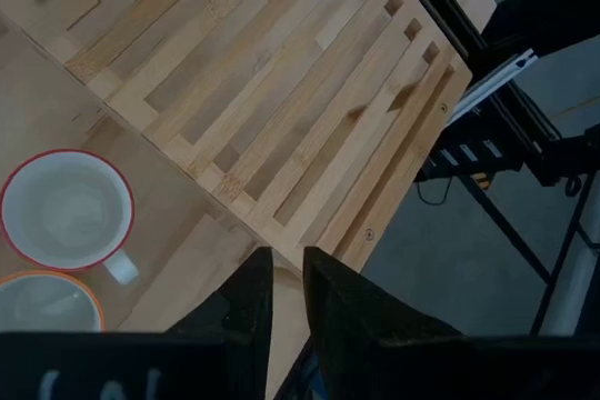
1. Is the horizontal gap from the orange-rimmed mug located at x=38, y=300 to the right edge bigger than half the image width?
yes
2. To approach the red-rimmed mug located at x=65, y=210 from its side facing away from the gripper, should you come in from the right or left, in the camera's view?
left
